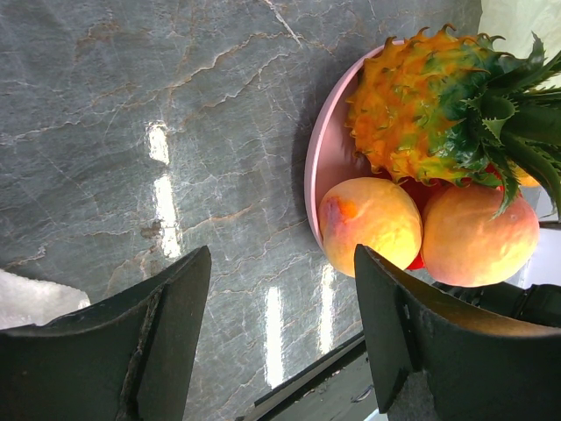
- d(the spot at (x=411, y=18), the spot at (x=216, y=160)) (centimeters): 22.5
- the spot at (x=411, y=18)/the spot at (x=216, y=160) farther from lens: spot at (x=411, y=18)
- viewer distance to the spot at (x=523, y=147) (centimeters): 16.9
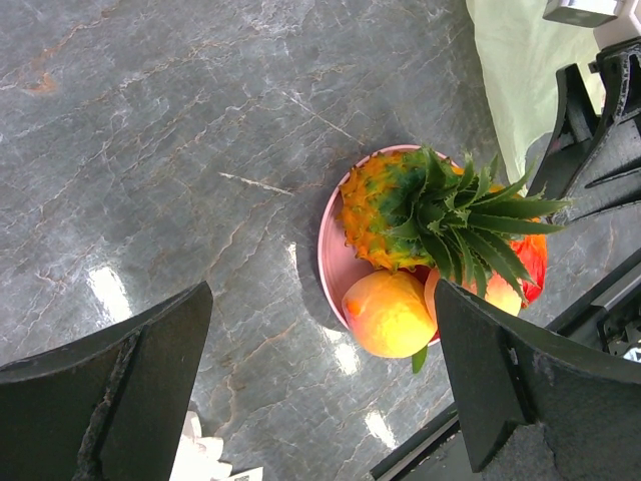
- d(the spot at (x=450, y=24), the spot at (x=107, y=15)) (centimeters): 33.4
- the spot at (x=350, y=217)/the spot at (x=450, y=24) farther from lens: spot at (x=450, y=24)
- viewer distance to the spot at (x=107, y=15) (centimeters): 29.2
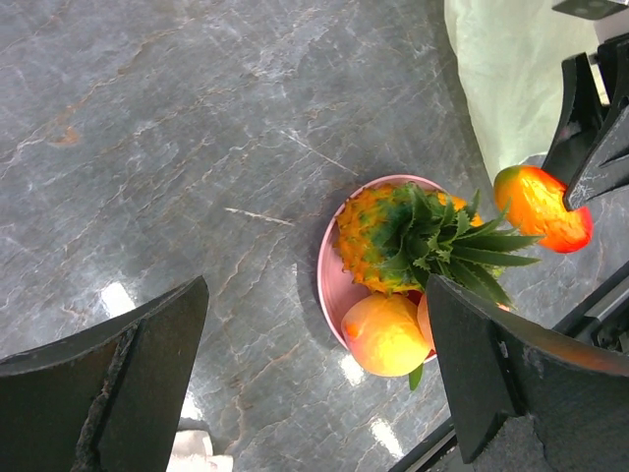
- d(the spot at (x=207, y=102), the spot at (x=29, y=325)) (centimeters): 23.2
- the spot at (x=29, y=325)/the spot at (x=207, y=102) farther from lens: spot at (x=207, y=102)
- viewer distance to the spot at (x=83, y=394) (centimeters): 7.1
